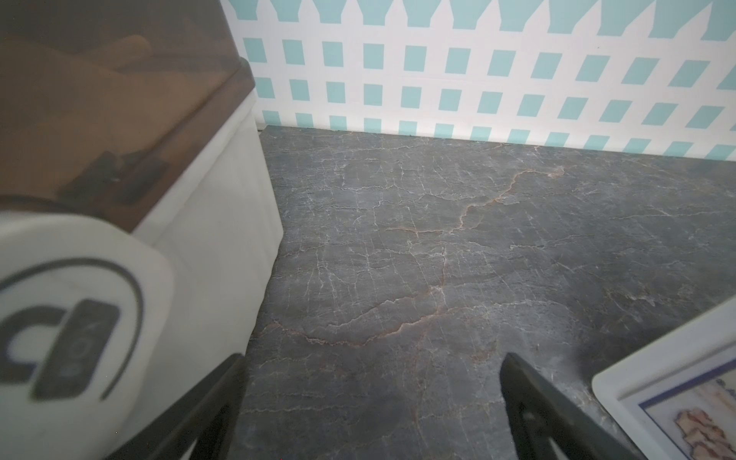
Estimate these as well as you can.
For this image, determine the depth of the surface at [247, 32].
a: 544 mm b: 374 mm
b
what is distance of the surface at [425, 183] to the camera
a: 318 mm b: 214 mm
a
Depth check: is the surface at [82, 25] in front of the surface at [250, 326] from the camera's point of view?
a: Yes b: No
a
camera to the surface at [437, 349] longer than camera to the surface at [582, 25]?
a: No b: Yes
a
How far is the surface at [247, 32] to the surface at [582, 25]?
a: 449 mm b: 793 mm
a
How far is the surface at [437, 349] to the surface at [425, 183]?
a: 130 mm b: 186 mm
b
